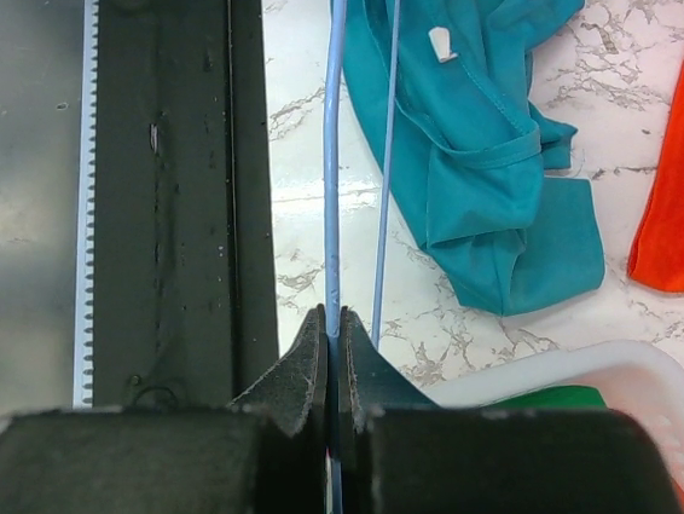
white basket in view	1
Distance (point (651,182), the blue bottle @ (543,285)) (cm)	not visible
point (219,342) ↔ point (629,186) distance (cm)	35.5
